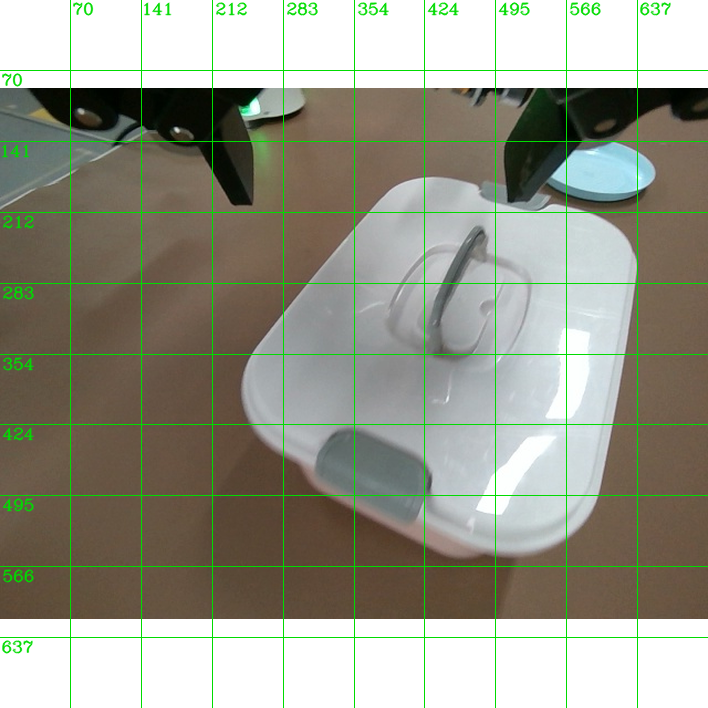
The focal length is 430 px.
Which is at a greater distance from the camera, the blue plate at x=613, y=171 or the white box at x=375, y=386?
blue plate
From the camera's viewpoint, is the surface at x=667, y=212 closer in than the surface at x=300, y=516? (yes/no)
no
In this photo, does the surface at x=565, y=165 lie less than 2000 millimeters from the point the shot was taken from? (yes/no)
yes
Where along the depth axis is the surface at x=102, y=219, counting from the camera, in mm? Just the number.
675
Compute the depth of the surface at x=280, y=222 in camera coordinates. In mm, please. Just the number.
655
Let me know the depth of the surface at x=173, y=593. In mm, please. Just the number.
346
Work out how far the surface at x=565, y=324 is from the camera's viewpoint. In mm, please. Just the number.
311
